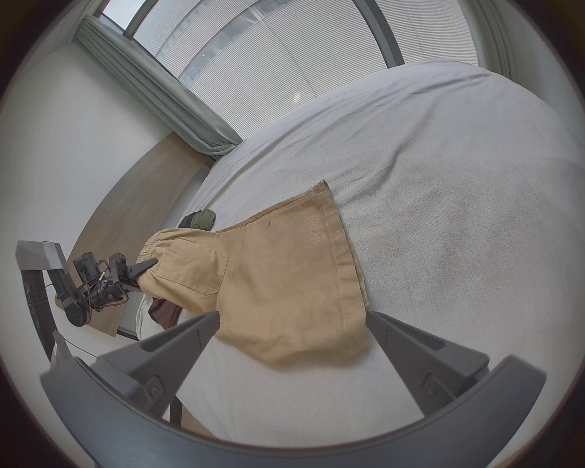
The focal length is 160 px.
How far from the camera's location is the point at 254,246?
305 millimetres

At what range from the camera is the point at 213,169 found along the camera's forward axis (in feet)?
3.604

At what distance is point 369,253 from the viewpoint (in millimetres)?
179

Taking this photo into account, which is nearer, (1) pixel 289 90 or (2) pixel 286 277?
(2) pixel 286 277

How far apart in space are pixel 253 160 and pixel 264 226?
41.7 cm

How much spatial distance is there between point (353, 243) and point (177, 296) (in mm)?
294

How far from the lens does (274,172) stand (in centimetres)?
44.1

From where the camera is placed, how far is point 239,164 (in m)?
0.729

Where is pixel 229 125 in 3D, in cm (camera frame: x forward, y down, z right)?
(110.1, -90.8, -51.8)

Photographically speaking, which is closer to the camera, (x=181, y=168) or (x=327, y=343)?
(x=327, y=343)

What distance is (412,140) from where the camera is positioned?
219mm

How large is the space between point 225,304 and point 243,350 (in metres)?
0.081

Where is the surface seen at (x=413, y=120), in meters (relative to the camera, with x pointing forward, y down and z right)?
(0.242, -0.249, 0.266)

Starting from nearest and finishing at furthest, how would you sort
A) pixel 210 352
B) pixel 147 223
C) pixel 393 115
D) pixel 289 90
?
1. pixel 210 352
2. pixel 393 115
3. pixel 147 223
4. pixel 289 90

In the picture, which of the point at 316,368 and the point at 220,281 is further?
the point at 220,281

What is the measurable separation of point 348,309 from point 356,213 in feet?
0.436

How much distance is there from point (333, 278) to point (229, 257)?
0.232 meters

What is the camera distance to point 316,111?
0.595 m

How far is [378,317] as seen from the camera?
78 millimetres

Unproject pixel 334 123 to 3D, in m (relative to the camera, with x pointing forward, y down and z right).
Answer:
(0.417, -0.342, 0.132)

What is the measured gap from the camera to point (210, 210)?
0.553 m

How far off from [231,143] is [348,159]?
123.1 centimetres

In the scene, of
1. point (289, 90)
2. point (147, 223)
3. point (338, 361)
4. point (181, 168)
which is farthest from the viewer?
point (181, 168)
